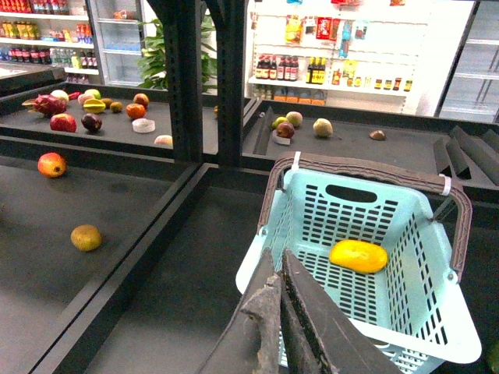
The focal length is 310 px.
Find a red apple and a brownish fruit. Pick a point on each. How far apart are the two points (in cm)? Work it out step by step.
Red apple: pixel (51, 164), depth: about 96.1 cm
Brownish fruit: pixel (86, 237), depth: about 68.4 cm
Difference across the image: about 31.5 cm
Depth difference = 96.1 - 68.4 = 27.7 cm
Total distance = sqrt(difference across the image^2 + depth difference^2) = sqrt(31.5^2 + 27.7^2) = 41.9 cm
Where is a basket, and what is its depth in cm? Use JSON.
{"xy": [452, 335], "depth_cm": 36.6}
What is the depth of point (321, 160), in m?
0.469
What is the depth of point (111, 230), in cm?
76.8
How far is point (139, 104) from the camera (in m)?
1.659
